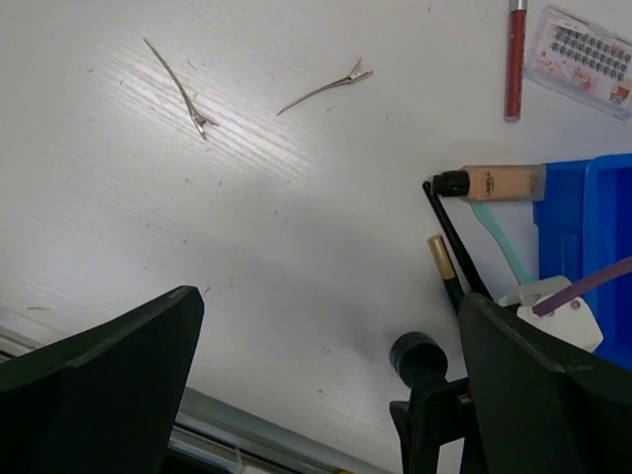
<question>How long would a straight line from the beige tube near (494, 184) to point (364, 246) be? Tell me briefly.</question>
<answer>Around 12 cm.</answer>
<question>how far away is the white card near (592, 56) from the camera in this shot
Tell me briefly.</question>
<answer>About 43 cm.</answer>
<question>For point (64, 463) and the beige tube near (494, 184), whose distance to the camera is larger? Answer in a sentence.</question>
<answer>My answer is the beige tube near (494, 184).</answer>
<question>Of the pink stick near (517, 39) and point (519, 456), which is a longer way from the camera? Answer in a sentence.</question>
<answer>The farther one is the pink stick near (517, 39).</answer>
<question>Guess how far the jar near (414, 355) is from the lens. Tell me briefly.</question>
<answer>41 cm from the camera.</answer>
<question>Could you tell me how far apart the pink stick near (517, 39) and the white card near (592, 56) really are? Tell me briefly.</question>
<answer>approx 8 cm</answer>
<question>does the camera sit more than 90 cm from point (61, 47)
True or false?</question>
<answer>False</answer>
